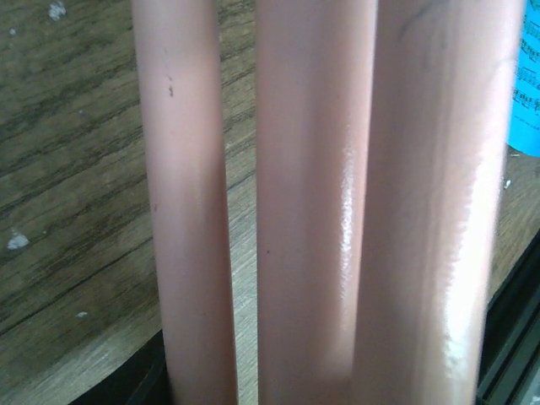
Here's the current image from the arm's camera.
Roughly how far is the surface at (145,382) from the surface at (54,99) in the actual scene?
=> 9.1 cm.
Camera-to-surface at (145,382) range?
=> 6.2 cm.
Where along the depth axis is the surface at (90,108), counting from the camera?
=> 10.9 cm.
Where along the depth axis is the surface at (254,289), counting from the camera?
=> 14.2 cm.
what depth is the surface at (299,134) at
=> 4.7 cm.
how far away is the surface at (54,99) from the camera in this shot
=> 10.4 cm.
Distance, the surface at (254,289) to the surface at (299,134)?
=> 10.6 cm.
